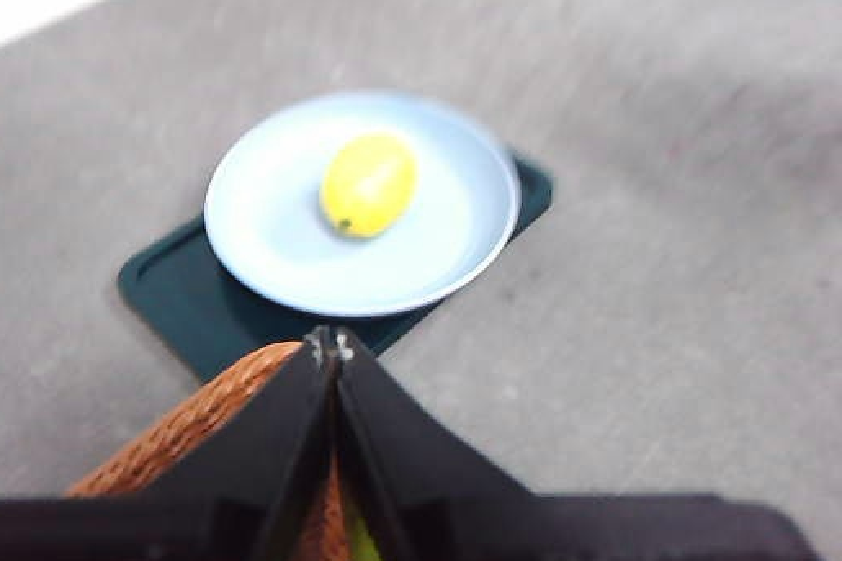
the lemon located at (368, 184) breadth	2.8in
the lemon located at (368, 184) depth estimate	18.2in
